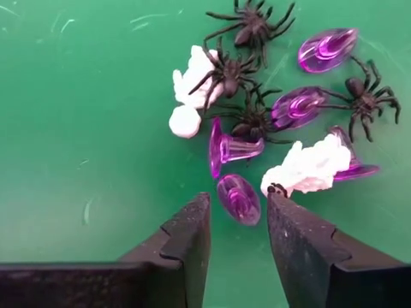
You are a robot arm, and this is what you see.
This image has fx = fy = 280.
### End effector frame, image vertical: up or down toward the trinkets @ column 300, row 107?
up

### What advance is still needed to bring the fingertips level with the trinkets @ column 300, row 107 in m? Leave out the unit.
0.014

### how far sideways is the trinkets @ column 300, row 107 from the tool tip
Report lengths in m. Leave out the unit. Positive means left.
-0.024

